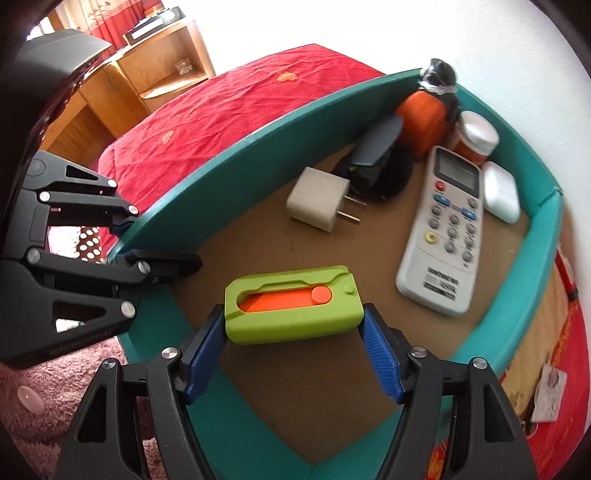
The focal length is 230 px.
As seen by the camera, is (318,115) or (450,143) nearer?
(318,115)

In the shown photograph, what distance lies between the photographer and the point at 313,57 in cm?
23.5

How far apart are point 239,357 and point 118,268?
85 millimetres

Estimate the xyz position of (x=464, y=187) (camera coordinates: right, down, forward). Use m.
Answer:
(0.123, -0.043, 0.128)

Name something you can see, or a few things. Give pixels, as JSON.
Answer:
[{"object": "pink shaggy rug", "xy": [22, 373]}]

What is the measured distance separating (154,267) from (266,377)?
89mm

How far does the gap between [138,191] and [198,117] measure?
0.336ft

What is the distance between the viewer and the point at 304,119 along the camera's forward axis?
0.119 metres

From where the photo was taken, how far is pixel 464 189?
128 millimetres

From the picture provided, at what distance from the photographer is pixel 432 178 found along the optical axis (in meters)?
0.134

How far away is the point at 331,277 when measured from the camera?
0.113 m

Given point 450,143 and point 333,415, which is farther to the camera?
point 450,143

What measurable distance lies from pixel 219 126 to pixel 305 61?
0.162m

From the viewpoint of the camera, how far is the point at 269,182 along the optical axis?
146mm

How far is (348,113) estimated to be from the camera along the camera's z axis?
13.6cm

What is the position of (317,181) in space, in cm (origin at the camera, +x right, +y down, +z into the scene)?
(1.4, -4.0, 13.4)

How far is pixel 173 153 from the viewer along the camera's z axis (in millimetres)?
190

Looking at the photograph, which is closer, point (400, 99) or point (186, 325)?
point (186, 325)
